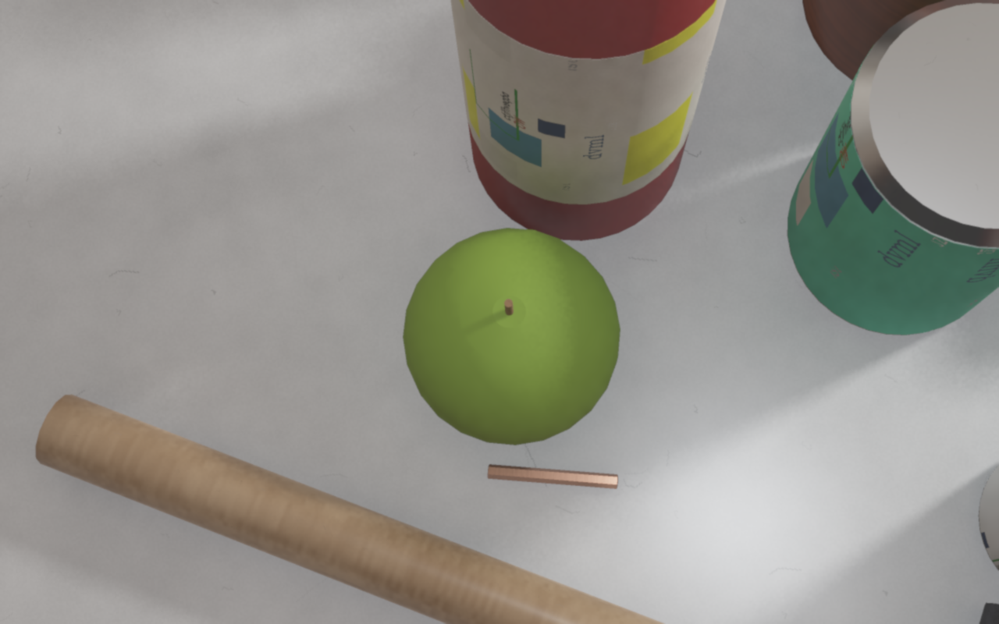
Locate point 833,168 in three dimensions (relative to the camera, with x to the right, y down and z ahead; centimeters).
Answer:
(9.8, -4.2, 40.0)

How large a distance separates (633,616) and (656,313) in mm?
106

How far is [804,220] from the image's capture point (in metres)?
0.446

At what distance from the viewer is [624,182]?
429 millimetres

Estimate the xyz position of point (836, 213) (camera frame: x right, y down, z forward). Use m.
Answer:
(0.101, -0.030, 0.409)

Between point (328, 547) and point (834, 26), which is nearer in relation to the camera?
point (328, 547)

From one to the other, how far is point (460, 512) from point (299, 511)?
2.21 inches

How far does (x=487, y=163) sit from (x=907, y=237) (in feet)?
0.460

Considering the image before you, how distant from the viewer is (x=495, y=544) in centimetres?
45.5

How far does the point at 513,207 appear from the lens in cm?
46.8

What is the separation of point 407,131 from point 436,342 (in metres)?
0.109

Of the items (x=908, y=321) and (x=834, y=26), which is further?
(x=834, y=26)

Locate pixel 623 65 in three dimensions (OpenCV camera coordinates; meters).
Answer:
(0.031, -0.062, 0.340)

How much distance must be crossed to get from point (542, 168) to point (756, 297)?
0.340ft

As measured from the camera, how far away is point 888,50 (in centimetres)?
37.7

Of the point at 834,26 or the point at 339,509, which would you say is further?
the point at 834,26

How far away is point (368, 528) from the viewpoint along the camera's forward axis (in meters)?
0.434

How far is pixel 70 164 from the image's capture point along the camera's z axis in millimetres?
494

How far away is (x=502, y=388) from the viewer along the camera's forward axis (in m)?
0.409

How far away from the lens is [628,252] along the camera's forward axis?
47.9cm

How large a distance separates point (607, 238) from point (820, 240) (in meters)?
0.080
